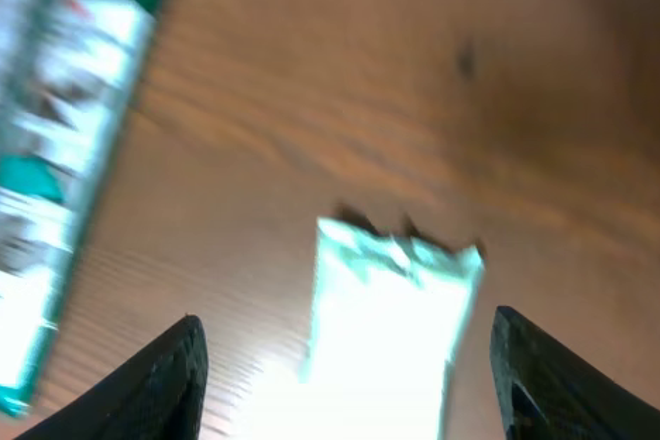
Right now, the green packet seen at <43, 64> is 29.1 cm from the gripper tips.
